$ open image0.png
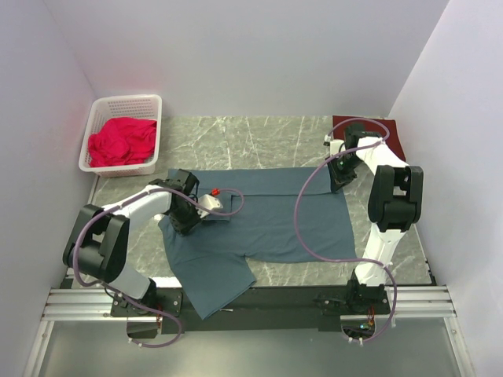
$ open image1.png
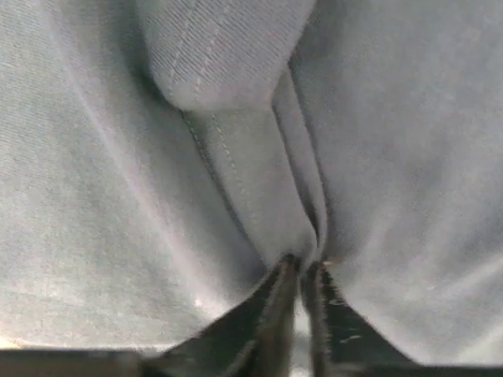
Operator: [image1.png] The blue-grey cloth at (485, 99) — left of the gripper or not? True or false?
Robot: False.
